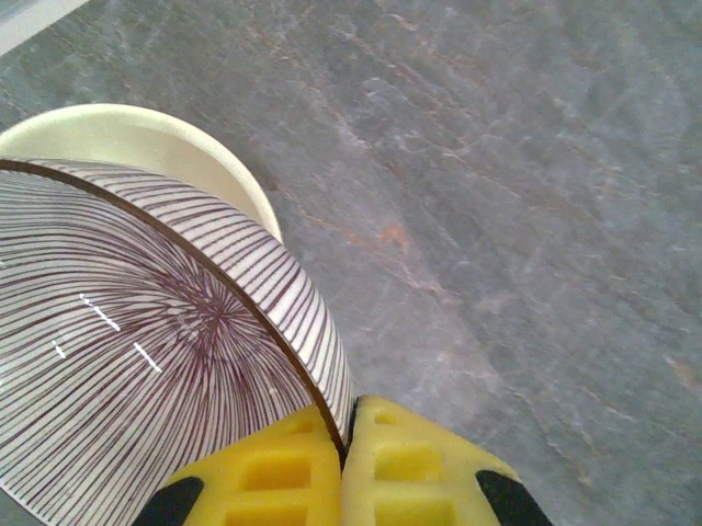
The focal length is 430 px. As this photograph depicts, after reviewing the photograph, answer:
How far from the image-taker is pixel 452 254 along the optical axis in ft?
0.81

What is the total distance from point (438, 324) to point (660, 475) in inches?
8.70

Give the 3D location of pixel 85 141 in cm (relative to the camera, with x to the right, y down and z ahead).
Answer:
(-9.3, -4.4, 15.2)

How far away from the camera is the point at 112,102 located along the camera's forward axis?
0.652 ft

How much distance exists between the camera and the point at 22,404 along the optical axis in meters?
0.12

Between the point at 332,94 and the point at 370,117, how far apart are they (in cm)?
2.2

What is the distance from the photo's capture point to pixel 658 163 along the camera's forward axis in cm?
26.7

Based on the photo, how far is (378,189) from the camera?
23.3 centimetres

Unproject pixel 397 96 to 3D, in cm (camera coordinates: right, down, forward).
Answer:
(2.7, -8.8, 22.6)

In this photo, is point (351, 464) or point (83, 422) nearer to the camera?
point (351, 464)

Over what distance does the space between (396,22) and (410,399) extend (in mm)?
209

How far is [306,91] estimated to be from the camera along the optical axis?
216mm

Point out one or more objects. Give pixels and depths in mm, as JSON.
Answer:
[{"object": "cream bowl", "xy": [154, 137], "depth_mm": 156}, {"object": "purple-striped bowl", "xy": [143, 362], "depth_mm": 135}]

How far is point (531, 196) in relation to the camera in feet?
0.83

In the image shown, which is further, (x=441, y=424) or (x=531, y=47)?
(x=441, y=424)

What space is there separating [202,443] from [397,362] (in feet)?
0.46

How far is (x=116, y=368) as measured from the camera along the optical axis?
0.13 meters

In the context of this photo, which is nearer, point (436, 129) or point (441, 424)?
point (436, 129)
